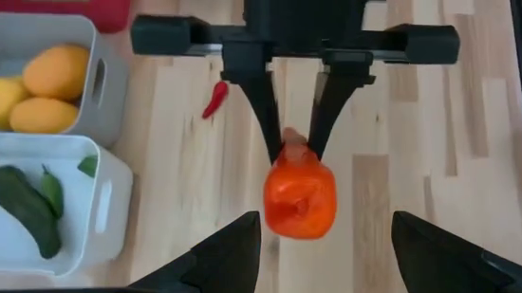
To tap the red chili at (220, 89) on the edge farthest from the gripper, which edge should the gripper aim for, left or right as seen by the camera?
[A] right
[B] left
B
If this photo were printed and then turned round through a full circle, which side would the white basket at (96, 197) be on, right or left?
[A] right
[B] left
B
